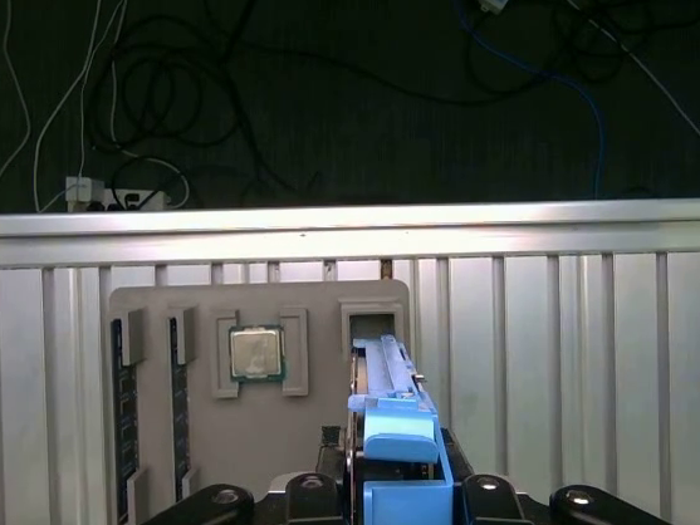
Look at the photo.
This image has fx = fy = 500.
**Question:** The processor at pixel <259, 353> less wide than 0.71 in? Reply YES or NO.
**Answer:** NO

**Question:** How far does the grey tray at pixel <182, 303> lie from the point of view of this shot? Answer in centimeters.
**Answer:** 34.1 cm

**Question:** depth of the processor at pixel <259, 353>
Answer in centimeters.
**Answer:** 33.2 cm

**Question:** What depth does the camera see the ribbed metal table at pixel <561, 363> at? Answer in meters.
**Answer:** 0.358 m

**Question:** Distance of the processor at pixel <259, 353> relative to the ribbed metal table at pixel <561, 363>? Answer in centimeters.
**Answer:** 21.5 cm

